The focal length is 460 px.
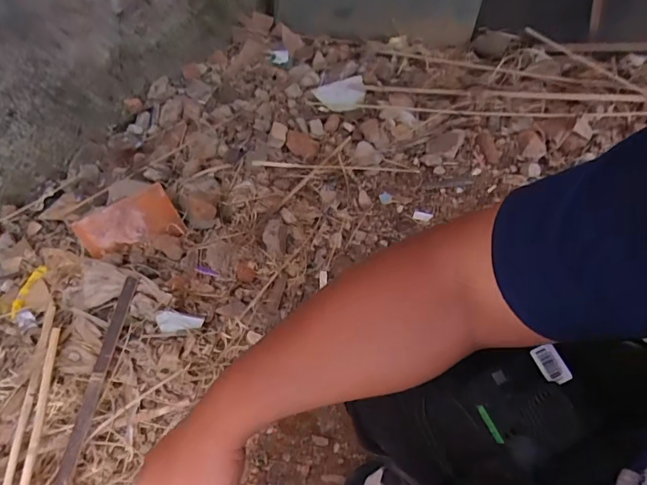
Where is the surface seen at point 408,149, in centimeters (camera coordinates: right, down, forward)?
(21.8, -23.8, 116.6)

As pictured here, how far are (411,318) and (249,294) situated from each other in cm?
65.5

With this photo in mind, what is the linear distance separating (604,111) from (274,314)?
918 millimetres

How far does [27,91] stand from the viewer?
1116 mm

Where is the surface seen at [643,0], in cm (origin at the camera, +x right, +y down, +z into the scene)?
(78.5, -59.5, 112.0)

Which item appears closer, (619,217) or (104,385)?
(619,217)

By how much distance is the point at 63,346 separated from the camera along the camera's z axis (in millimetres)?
848

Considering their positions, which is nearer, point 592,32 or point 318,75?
point 592,32

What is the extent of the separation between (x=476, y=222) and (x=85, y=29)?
1258mm

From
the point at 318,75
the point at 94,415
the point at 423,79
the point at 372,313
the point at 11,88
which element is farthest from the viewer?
the point at 318,75

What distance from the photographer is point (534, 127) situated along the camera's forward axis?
44.08 inches

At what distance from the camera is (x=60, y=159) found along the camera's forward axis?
1.235m

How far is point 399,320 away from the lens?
327 millimetres

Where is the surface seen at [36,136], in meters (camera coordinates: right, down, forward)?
(-0.737, -0.273, 1.170)

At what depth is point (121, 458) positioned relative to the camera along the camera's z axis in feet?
2.494

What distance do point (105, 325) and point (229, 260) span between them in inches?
10.57

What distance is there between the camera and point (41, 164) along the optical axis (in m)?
1.201

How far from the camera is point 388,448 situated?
0.422 meters

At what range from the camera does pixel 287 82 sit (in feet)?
4.641

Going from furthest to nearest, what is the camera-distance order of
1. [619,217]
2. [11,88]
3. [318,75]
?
[318,75], [11,88], [619,217]

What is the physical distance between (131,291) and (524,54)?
3.819 feet

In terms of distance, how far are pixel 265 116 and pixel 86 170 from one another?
504mm

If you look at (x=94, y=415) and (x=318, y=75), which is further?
(x=318, y=75)
